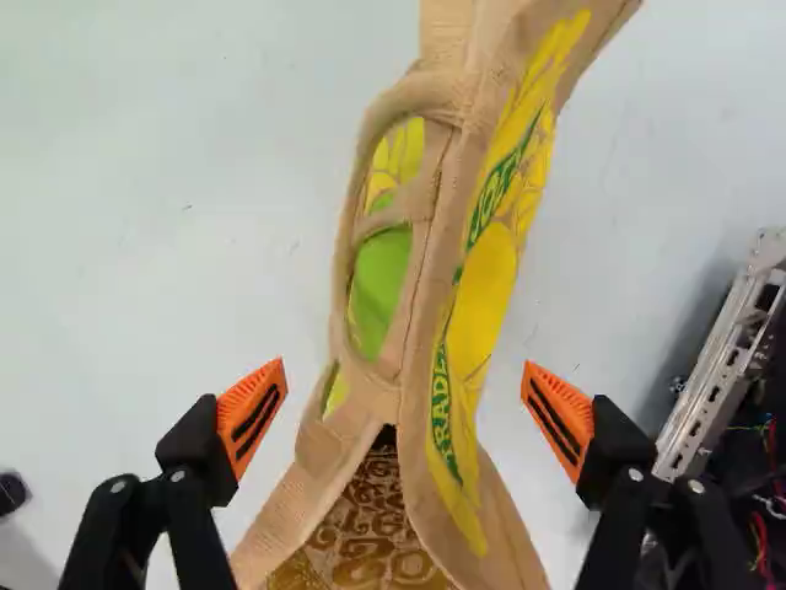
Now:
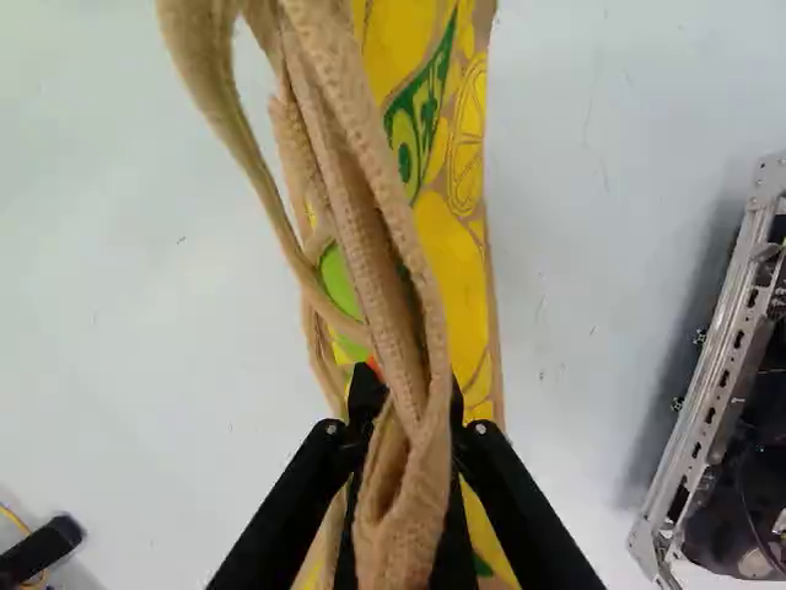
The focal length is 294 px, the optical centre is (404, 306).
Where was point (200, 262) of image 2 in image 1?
[202, 233]
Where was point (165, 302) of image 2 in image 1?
[157, 268]
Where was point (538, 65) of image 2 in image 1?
[571, 101]
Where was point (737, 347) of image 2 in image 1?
[712, 400]
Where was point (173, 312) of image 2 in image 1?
[164, 280]
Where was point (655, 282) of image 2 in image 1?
[645, 326]
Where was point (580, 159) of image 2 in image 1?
[595, 197]
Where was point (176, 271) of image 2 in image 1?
[174, 237]
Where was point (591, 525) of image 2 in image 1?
[548, 550]
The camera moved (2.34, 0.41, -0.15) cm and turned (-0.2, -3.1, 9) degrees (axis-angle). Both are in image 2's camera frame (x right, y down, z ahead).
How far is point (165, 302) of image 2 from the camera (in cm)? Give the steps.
Match in image 1: (157, 268)
Lens distortion: small
Without the rotation = (157, 268) rotated by (0.2, 3.1, -9) degrees = (180, 305)
Shift in x = 180 - 165 = 15 px
Pixels from centre = 180 - 404 = -224 px
Depth = (focal length · move right - pixels from centre · move ahead) / shift = (294 · 2.34 - (-224) · (-0.15)) / 15 = (687.96 - 33.6) / 15 = 654.36 / 15 = 43.6 cm
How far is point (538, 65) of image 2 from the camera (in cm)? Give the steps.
Match in image 1: (571, 101)
Lens distortion: small
Without the rotation = (571, 101) rotated by (0.2, 3.1, -9) degrees = (557, 68)
Shift in x = 557 - 538 = 19 px
Pixels from centre = 557 - 404 = 153 px
Depth = (focal length · move right - pixels from centre · move ahead) / shift = (294 · 2.34 - 153 · (-0.15)) / 19 = (687.96 - (-22.95)) / 19 = 710.91 / 19 = 37.4 cm
